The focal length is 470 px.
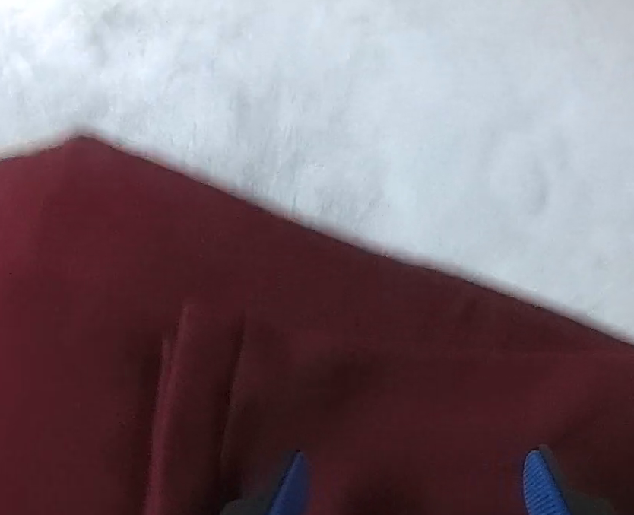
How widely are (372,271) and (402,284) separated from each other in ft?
0.05

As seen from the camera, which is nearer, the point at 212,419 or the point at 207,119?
the point at 212,419

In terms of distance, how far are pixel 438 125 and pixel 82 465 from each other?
27.7 cm

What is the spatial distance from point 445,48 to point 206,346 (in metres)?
0.31

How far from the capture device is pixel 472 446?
6.61 inches

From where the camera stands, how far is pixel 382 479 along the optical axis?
0.520 feet

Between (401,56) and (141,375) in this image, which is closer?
(141,375)

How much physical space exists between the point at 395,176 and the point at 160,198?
129 millimetres

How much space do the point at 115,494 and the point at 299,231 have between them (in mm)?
141

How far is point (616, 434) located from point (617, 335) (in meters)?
0.07

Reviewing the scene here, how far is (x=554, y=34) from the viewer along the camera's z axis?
432mm

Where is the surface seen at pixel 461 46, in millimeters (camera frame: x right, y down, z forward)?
(115, -189, 367)

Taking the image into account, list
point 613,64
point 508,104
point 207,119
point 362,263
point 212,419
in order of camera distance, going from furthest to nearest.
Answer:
point 613,64
point 508,104
point 207,119
point 362,263
point 212,419

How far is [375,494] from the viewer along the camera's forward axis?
155mm

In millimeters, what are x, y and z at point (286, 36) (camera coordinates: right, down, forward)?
(-30, -170, 332)

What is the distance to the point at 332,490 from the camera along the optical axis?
15.5cm

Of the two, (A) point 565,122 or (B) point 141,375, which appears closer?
(B) point 141,375

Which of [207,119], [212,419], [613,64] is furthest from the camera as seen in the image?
[613,64]

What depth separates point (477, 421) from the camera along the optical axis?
17.5 cm

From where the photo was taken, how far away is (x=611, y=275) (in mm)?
245

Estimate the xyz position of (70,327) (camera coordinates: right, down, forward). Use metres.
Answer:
(-0.108, 0.025, 0.182)

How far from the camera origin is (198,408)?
167 millimetres

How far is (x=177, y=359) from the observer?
177mm
